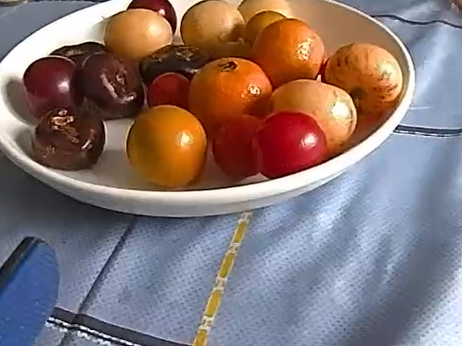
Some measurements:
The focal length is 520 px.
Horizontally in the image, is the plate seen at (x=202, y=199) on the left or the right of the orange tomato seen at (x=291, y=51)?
Left.
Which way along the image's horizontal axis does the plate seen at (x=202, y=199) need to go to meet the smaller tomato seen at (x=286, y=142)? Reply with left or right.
Right.
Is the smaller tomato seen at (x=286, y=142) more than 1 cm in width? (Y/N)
Y.
